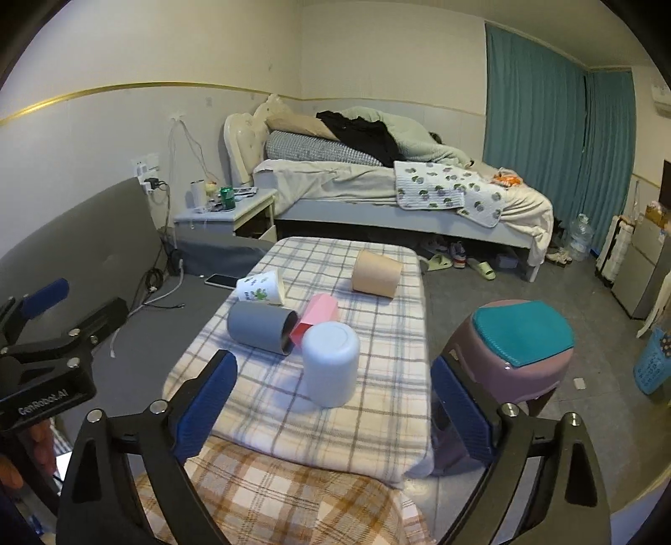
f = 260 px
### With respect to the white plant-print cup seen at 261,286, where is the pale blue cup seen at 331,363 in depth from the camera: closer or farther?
Closer.

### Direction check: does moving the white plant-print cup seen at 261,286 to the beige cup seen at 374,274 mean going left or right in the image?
Right.

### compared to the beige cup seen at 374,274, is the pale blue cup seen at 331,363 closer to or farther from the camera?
Closer.

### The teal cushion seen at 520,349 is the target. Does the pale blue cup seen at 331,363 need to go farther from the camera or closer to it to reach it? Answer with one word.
Farther.

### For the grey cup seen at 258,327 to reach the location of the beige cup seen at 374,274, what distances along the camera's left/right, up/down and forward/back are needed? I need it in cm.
Right: 18.7 cm / up: 8.1 cm / forward: 11.7 cm.

